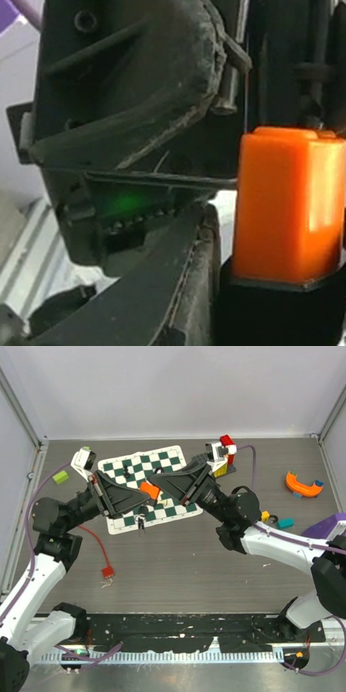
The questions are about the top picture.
Question: Find the depth of pixel <10, 172>. Give it in m. Roughly is fine. Just the number.
Answer: 0.89

Question: Tell me if pixel <37, 220> is farther away than pixel <146, 66>.
Answer: yes

Question: Checking: how far is pixel <10, 186> from my camera right now? Give it in m. Roughly is fine. Just the number.
Answer: 0.90

Question: From where the camera sits, does pixel <105, 343> lie nearer than pixel <53, 88>?
Answer: yes

Question: Give me the depth of pixel <175, 164>. Give it in m. Roughly is fine. Just the number.
Answer: 0.20

